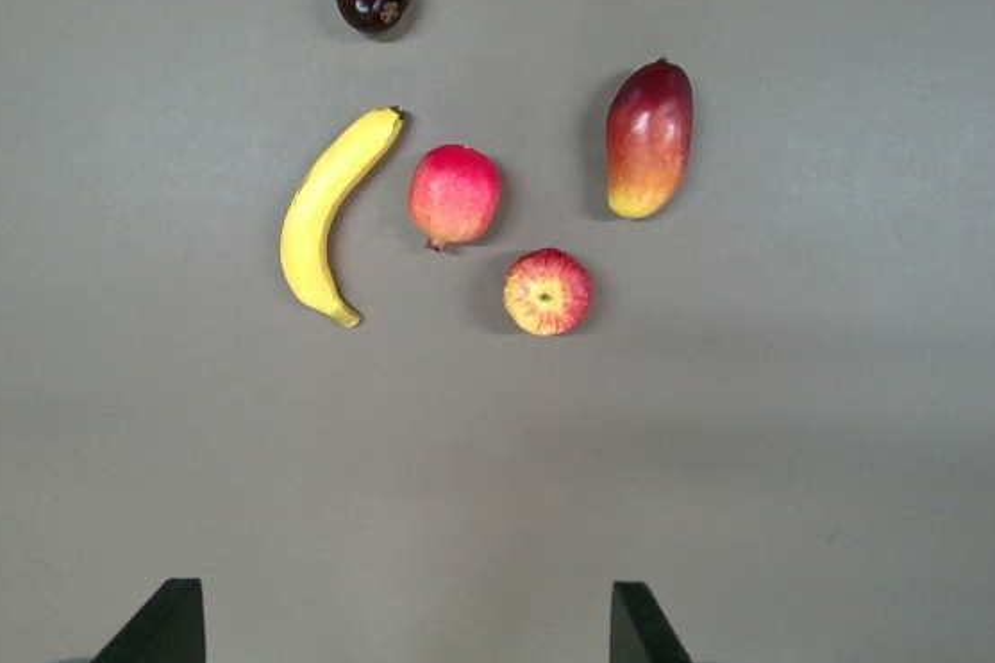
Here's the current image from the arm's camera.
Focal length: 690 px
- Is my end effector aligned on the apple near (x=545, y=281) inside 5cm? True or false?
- false
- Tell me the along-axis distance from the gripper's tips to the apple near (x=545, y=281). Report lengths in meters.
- 0.400m
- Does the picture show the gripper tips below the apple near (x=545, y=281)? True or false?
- true
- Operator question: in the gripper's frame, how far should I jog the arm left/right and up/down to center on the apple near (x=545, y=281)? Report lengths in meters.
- 0.086m to the right / 0.087m up
